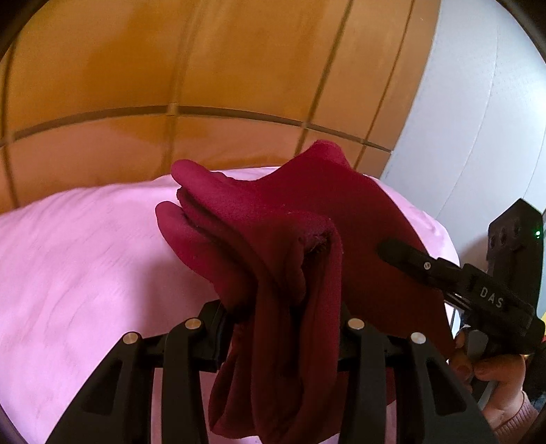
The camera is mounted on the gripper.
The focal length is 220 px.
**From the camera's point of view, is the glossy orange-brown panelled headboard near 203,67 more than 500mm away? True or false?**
false

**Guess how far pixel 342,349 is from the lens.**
64mm

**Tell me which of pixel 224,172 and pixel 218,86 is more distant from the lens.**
pixel 224,172

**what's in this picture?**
A wrist or hand-held gripper camera view of a bunched dark red cloth above a pale surface that looks like a bed, with a shiny brown panel behind and a hand at the right edge.

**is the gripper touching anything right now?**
Yes, its black fingers are on a bunched dark red cloth.

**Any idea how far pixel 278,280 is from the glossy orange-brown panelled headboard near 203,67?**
438mm

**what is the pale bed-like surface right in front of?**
a shiny brown panel

